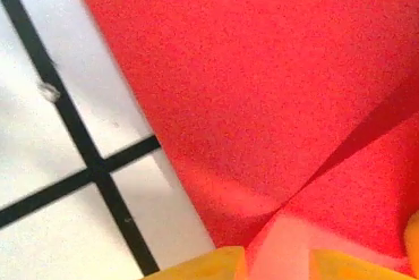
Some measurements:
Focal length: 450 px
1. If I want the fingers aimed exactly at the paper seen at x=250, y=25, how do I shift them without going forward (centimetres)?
Aligning the claw with the paper seen at x=250, y=25 in the tool frame takes 0.7 cm to the left and 3.9 cm up.
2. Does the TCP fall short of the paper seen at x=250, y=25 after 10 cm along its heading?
nope
